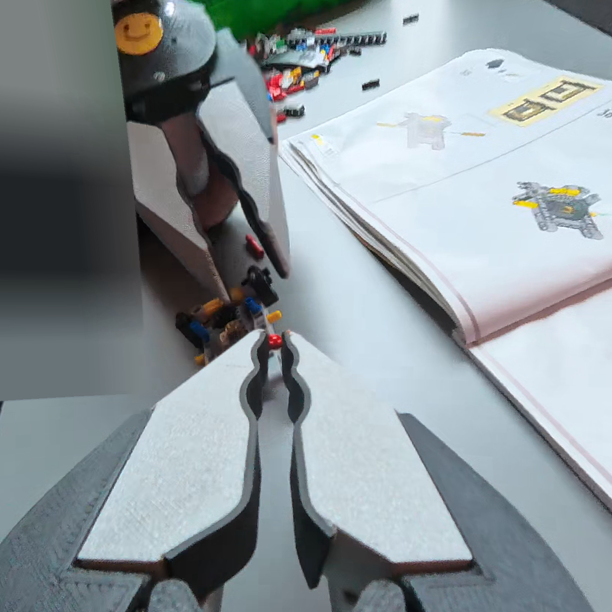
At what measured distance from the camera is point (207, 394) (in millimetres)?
97

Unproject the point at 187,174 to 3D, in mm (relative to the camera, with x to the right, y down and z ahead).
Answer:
(-71, -73, 250)

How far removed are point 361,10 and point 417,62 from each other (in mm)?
193

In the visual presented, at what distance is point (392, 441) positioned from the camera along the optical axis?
0.085 m

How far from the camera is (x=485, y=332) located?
0.192 metres

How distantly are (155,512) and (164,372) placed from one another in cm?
17.4

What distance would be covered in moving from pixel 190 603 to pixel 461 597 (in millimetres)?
39

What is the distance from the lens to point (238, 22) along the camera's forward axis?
0.584 meters

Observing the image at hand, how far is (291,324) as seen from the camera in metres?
0.233

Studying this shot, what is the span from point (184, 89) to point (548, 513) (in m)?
0.249

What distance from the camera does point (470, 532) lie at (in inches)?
2.57

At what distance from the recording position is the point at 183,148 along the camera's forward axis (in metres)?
0.243

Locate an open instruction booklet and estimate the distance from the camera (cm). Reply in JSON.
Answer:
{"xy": [551, 214], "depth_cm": 23.4}

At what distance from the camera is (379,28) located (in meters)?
0.506

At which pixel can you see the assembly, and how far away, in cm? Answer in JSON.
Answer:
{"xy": [226, 321], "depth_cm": 22.9}

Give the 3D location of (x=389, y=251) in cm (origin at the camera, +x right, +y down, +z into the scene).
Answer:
(4.5, -2.7, 24.2)
